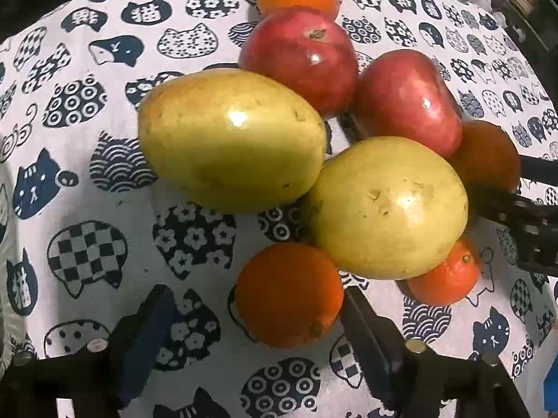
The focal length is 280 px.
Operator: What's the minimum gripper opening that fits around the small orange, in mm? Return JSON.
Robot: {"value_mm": 42}
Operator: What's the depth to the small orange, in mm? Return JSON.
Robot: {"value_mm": 97}
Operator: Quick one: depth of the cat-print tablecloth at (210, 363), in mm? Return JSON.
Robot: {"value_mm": 117}
